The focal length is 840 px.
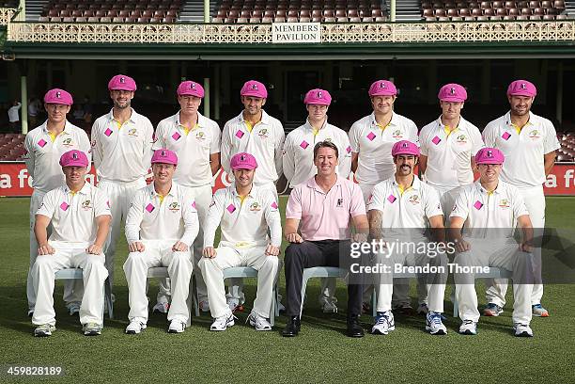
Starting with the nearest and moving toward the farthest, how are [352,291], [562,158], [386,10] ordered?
[352,291] → [562,158] → [386,10]

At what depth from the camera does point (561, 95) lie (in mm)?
29469

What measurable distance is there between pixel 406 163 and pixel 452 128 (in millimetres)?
819

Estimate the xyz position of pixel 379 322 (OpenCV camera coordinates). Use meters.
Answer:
(0.81, 1.15, 7.45)

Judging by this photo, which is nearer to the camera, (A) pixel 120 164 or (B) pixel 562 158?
(A) pixel 120 164

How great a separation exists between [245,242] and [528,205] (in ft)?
9.10

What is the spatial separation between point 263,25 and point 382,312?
63.7 ft

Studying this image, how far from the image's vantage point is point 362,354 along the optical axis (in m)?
6.77

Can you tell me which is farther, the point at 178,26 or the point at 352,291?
the point at 178,26

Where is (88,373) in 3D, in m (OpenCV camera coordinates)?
(-1.46, 1.33, 6.21)

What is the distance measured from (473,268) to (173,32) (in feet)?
65.8

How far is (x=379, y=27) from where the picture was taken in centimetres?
2595

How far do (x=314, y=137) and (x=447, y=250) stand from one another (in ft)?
5.94

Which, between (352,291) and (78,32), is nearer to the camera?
(352,291)

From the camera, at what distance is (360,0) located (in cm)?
3080

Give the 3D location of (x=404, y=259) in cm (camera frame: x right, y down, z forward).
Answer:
(108, 62, 779)

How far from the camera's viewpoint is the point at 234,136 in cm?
866

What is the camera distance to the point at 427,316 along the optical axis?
7.55m

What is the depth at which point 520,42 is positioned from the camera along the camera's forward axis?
25.7 meters

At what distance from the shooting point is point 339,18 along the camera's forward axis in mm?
29391

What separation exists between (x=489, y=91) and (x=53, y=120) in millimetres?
24599

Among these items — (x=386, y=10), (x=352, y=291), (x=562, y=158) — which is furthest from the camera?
(x=386, y=10)

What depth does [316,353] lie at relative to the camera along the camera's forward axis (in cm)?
681
